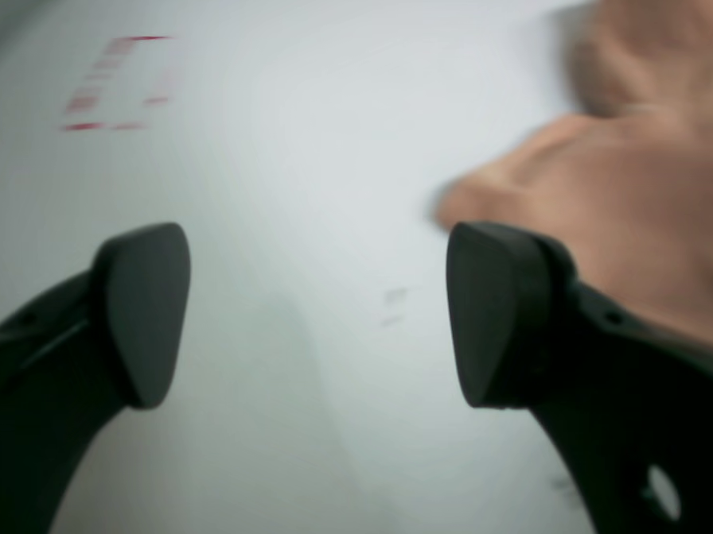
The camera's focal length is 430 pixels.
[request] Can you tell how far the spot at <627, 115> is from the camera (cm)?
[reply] 31.5 centimetres
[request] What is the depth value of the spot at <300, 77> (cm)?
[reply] 39.6 centimetres
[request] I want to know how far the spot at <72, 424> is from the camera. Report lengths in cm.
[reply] 7.0 centimetres
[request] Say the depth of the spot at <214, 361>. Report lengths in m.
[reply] 0.234 metres
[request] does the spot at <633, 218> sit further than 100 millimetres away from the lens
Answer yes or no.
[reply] Yes
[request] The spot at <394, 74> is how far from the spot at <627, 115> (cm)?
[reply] 18.2 centimetres
